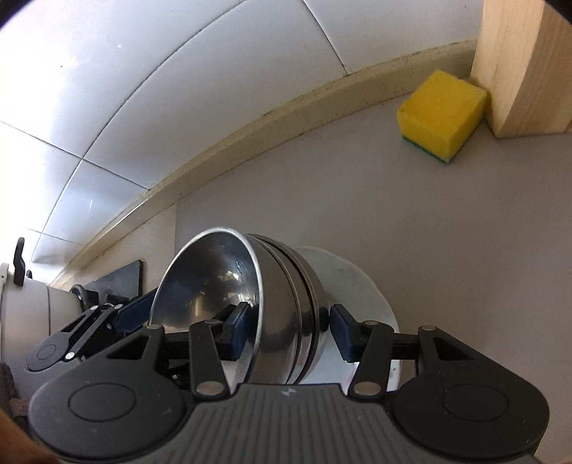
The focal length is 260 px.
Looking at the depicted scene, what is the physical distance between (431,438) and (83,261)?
793 mm

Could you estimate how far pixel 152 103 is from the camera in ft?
0.735

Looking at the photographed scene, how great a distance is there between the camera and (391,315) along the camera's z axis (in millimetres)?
161

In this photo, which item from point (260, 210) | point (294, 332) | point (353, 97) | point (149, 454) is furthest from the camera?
point (260, 210)

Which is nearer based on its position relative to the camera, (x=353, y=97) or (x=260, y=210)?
(x=353, y=97)

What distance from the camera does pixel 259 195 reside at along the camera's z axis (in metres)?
0.296

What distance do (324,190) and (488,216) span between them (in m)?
0.156

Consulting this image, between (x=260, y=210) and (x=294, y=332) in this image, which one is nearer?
(x=294, y=332)

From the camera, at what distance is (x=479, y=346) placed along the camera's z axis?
0.149 meters

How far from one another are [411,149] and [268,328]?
0.210m

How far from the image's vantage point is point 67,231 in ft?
1.424

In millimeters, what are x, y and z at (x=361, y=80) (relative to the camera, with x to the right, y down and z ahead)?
(74, -168, 219)

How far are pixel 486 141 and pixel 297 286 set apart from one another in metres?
0.219

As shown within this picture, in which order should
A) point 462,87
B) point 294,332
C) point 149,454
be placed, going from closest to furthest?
point 149,454 → point 294,332 → point 462,87

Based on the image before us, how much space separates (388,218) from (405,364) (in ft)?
0.399

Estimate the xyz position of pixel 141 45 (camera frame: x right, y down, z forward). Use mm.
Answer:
(-131, -181, 156)

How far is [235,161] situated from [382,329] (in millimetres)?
289

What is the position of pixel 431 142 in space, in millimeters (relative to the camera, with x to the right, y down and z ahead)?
(120, -88, 184)

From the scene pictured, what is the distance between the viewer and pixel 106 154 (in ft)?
0.898

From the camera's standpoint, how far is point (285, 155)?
0.960 ft

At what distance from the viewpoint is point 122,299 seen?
40.9 cm

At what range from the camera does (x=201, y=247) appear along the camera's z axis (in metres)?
0.156

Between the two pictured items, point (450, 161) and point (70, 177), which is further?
point (70, 177)
